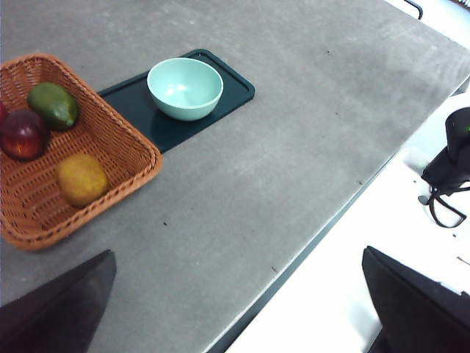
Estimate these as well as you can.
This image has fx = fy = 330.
The brown wicker basket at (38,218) lies ahead of the gripper tips, along the gripper axis, by 10.6 in.
The side offset from the fingertips to the brown wicker basket works out to 10.0 in to the left.
